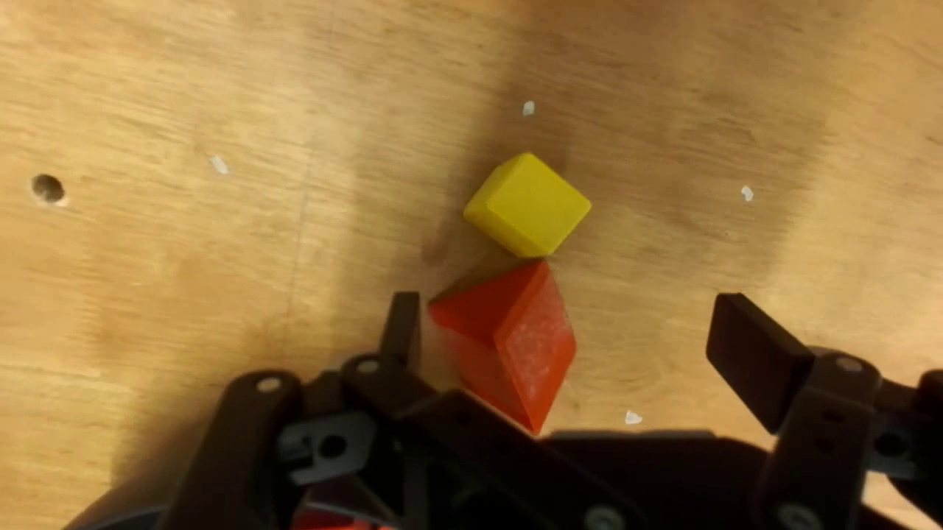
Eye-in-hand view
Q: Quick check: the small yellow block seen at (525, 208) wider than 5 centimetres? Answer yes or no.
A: no
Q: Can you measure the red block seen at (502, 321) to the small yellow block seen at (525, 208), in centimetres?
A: 3.4
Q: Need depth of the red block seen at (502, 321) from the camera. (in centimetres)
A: 16.0
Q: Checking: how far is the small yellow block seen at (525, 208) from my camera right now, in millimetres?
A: 162
